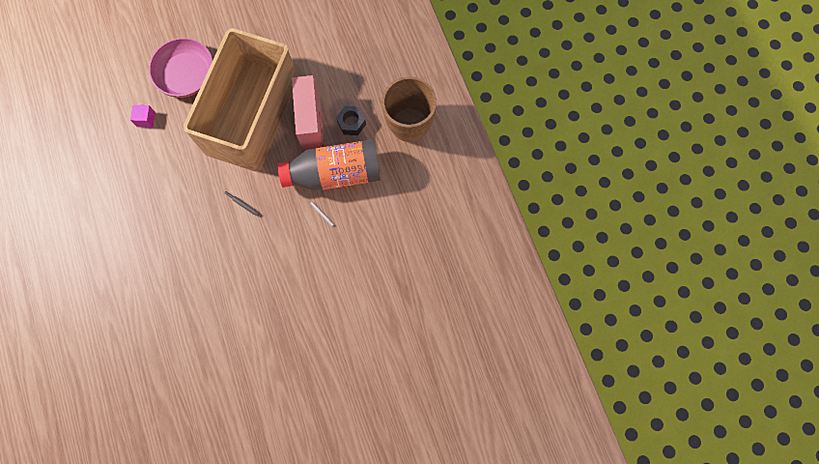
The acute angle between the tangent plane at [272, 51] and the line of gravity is 0 degrees.
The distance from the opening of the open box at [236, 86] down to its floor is 7.1 centimetres.
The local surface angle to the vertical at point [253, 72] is 90 degrees.
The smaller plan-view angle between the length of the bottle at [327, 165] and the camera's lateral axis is 9 degrees.
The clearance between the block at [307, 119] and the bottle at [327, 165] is 0.8 centimetres.
